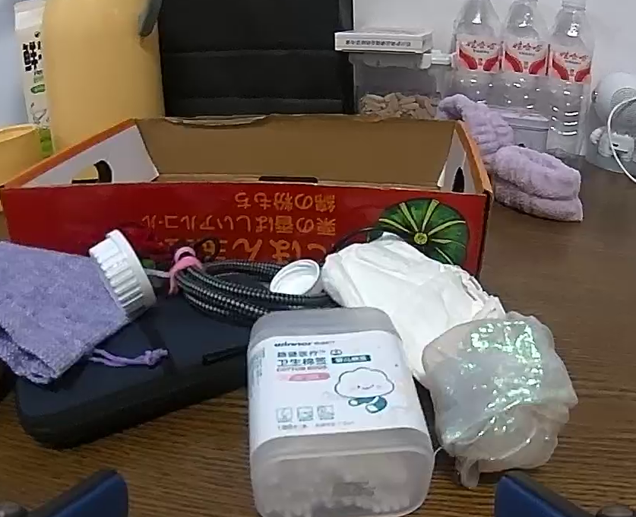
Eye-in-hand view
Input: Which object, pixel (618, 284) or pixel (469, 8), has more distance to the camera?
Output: pixel (469, 8)
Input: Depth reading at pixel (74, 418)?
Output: 22.0 cm
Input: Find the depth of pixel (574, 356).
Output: 28.9 cm
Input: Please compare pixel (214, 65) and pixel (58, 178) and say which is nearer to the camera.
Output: pixel (58, 178)
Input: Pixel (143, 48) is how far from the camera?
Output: 58.8 cm
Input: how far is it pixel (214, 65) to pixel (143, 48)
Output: 12.6 cm
